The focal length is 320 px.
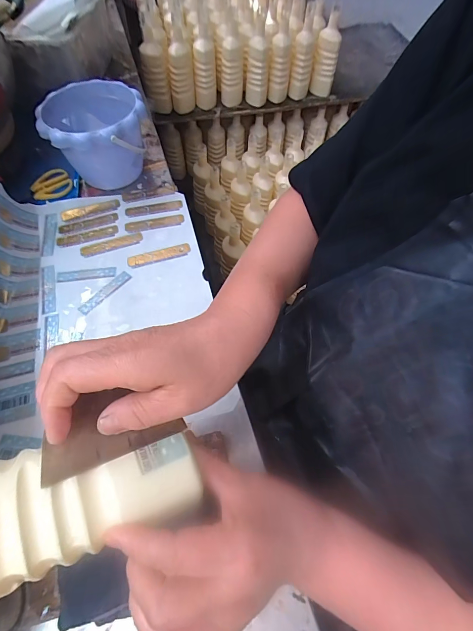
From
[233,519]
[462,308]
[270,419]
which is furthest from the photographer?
[270,419]

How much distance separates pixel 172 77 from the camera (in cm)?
104.3

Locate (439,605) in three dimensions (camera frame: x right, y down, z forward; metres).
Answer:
(0.139, 0.198, 0.220)

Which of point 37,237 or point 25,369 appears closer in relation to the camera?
point 25,369

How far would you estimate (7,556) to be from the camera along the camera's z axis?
0.585ft

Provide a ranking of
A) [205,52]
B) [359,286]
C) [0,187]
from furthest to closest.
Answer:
[205,52]
[0,187]
[359,286]

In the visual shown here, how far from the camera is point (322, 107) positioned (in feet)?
4.14

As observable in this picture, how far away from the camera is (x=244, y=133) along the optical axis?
1302 millimetres

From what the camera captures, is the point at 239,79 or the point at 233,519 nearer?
the point at 233,519

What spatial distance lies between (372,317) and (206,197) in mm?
958

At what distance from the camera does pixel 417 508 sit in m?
0.22

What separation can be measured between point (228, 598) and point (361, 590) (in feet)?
0.34

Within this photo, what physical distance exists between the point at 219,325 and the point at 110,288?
289mm

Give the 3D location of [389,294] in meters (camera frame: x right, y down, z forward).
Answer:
(0.103, -0.014, 0.216)

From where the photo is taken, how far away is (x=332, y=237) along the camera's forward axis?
0.26 meters

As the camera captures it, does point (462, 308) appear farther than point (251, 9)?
No

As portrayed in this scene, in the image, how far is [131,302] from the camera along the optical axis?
43.9 centimetres

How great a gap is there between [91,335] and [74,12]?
1.685 feet

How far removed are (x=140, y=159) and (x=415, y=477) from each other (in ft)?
1.78

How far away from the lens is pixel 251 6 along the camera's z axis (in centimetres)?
111.7

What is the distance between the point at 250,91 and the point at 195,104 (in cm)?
20.2

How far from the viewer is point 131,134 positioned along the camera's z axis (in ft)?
1.55

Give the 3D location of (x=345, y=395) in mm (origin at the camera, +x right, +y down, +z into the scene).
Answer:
(83, 60, 244)
